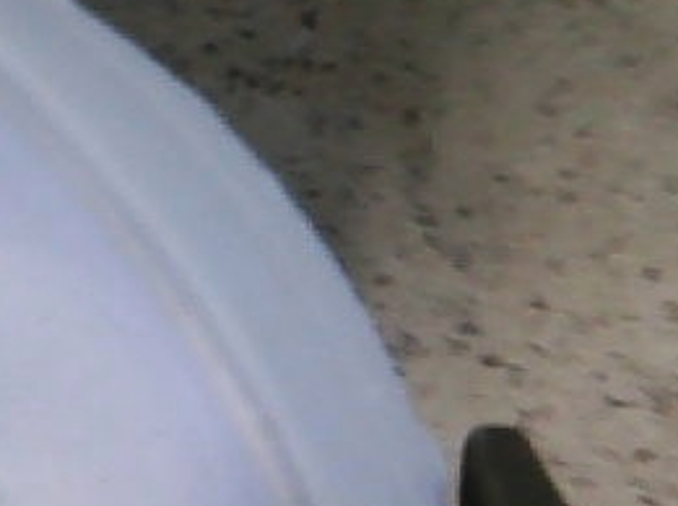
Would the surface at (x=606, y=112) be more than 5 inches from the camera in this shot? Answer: Yes.
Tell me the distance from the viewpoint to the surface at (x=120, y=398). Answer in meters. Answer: Looks like 0.162 meters.
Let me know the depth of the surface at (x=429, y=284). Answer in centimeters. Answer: I'd estimate 17.6 centimeters.
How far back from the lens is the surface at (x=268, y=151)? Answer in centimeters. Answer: Close to 17.8 centimeters.
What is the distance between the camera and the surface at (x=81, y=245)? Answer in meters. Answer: It's roughly 0.159 meters from the lens.
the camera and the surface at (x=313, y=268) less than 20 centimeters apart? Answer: Yes.
